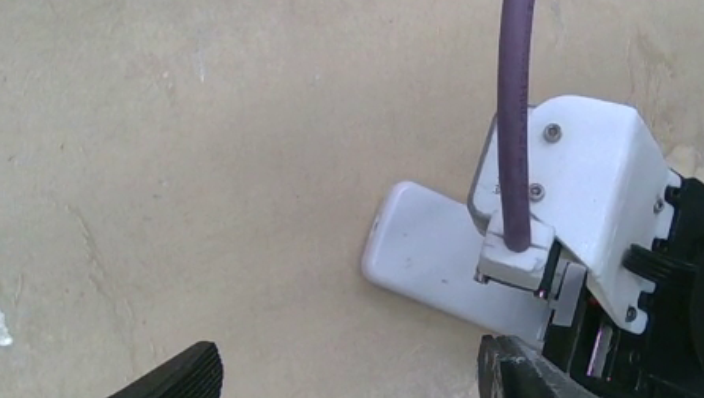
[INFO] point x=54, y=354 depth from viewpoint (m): 0.306
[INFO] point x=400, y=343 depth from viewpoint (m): 0.345
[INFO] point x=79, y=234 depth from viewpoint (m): 0.316
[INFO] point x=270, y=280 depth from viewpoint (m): 0.334
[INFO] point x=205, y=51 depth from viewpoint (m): 0.342
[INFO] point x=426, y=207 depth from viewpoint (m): 0.339
